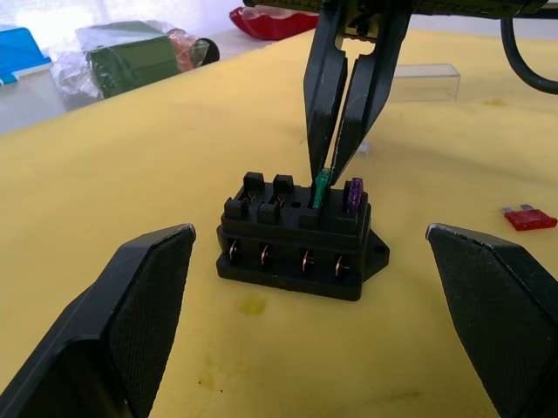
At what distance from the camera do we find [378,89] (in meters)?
0.130

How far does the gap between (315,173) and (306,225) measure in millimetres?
28

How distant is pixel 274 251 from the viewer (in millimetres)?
150

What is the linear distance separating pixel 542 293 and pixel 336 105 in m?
0.099

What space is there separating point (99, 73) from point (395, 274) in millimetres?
470

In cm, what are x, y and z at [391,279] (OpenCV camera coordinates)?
(4.7, 3.0, 14.7)

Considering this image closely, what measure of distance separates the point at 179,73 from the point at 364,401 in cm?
51.8

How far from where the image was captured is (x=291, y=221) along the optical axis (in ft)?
0.474

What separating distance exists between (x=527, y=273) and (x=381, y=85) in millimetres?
88

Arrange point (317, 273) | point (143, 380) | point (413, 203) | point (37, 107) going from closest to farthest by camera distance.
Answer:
1. point (143, 380)
2. point (317, 273)
3. point (413, 203)
4. point (37, 107)

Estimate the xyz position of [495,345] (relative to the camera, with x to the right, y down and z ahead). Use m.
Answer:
(0.044, 0.028, 0.070)

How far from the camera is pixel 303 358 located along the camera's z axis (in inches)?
4.73

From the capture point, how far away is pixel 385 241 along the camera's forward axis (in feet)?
0.541

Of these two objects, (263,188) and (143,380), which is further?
(263,188)

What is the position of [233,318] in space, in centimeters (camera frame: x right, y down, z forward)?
(-1.9, 4.4, 13.7)

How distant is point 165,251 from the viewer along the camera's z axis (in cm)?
8.1

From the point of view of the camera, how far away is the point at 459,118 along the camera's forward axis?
10.70 inches

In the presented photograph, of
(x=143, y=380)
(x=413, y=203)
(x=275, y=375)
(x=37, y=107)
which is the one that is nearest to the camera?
(x=143, y=380)

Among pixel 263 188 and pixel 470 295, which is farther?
pixel 263 188

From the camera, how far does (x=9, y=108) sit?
37.0 centimetres

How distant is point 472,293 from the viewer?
0.078m

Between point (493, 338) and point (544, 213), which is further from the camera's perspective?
point (544, 213)

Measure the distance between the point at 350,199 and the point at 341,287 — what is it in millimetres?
36
